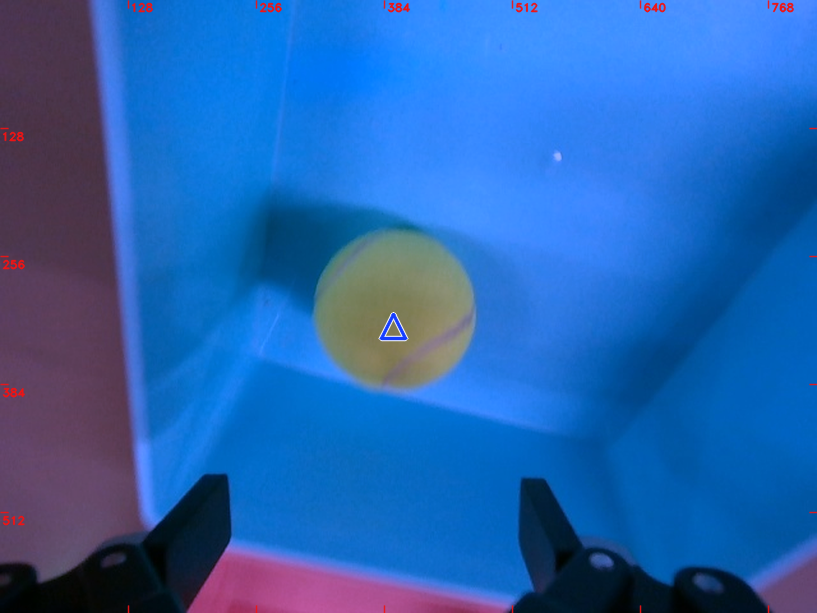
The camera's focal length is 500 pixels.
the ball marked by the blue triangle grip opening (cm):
6.5
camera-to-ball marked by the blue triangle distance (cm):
19.1
